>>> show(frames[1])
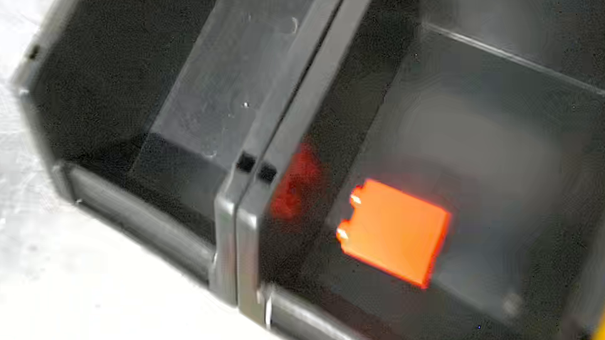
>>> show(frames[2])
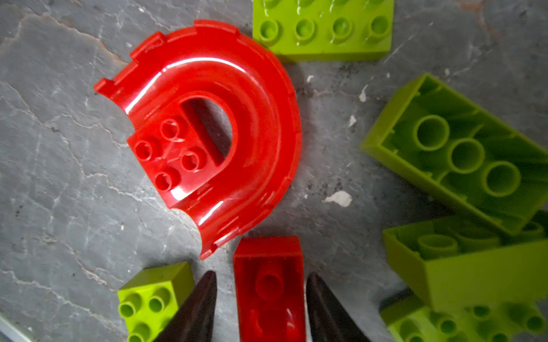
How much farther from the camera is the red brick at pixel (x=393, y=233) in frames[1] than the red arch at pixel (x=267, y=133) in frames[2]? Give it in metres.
0.085 metres
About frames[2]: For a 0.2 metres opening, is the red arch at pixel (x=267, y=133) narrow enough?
yep
